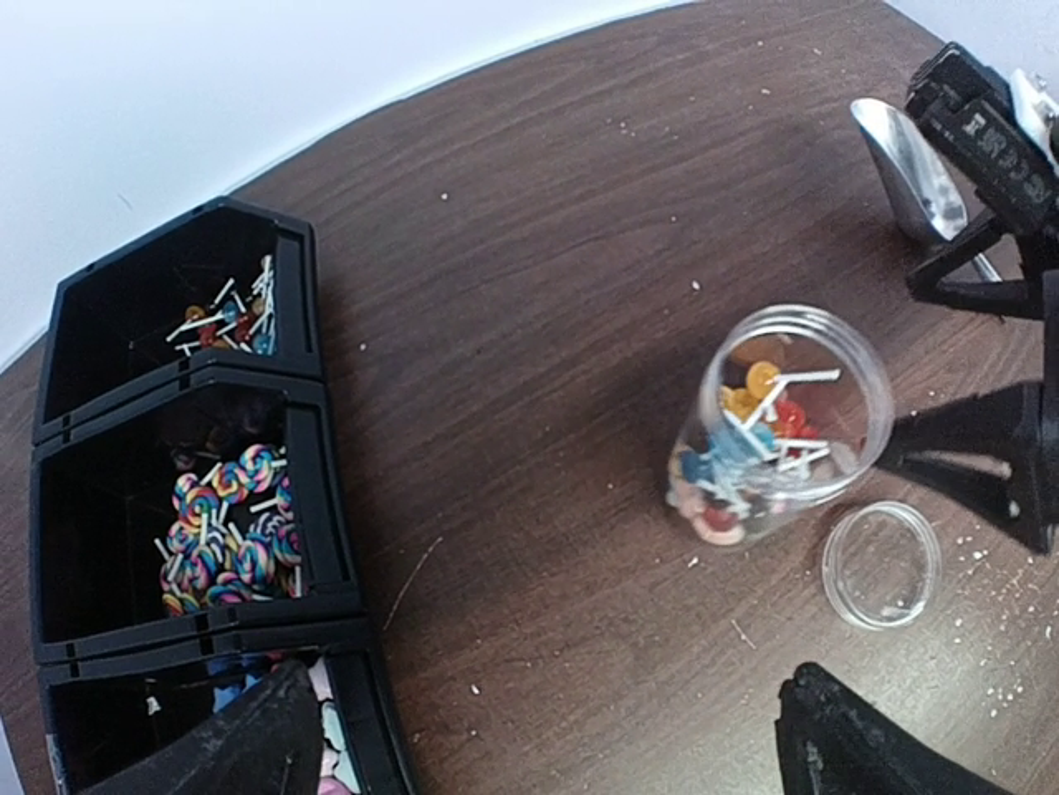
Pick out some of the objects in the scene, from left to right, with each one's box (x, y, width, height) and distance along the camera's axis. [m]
black plastic bin: [30, 368, 332, 296]; 0.267 m
black plastic bin: [33, 197, 290, 247]; 0.300 m
black plastic bin: [38, 618, 379, 177]; 0.203 m
rainbow swirl lollipop: [162, 593, 22, 25]; 0.240 m
rainbow swirl lollipop: [165, 522, 32, 33]; 0.267 m
rainbow swirl lollipop: [172, 472, 28, 40]; 0.283 m
rainbow swirl lollipop: [180, 485, 40, 43]; 0.272 m
rainbow swirl lollipop: [189, 545, 31, 48]; 0.249 m
rainbow swirl lollipop: [205, 583, 47, 23]; 0.242 m
rainbow swirl lollipop: [212, 462, 36, 43]; 0.280 m
rainbow swirl lollipop: [233, 537, 42, 49]; 0.241 m
rainbow swirl lollipop: [240, 444, 40, 50]; 0.278 m
rainbow swirl lollipop: [271, 525, 30, 43]; 0.257 m
rainbow swirl lollipop: [275, 475, 20, 45]; 0.277 m
clear round lid: [822, 502, 120, 129]; 0.247 m
metal scoop: [851, 98, 152, 184]; 0.297 m

